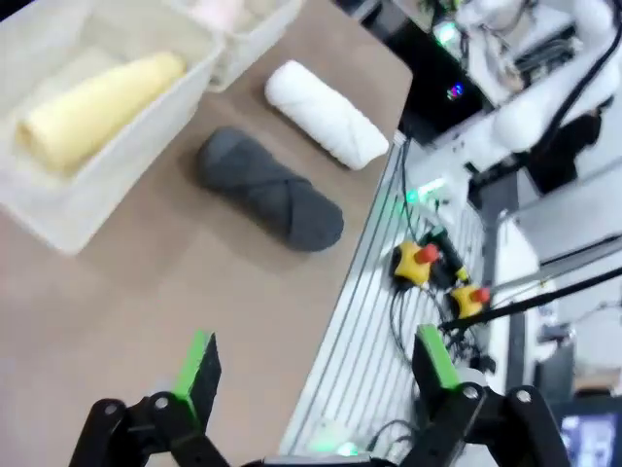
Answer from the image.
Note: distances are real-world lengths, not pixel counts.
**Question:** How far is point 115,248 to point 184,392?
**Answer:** 31.1 cm

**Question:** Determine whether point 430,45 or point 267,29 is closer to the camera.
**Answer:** point 267,29

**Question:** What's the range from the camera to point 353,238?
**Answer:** 55.3 cm

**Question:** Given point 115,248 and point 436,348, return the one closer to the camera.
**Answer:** point 436,348

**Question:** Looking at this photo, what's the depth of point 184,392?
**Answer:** 9.9 cm

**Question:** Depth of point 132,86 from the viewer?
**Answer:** 34.0 cm

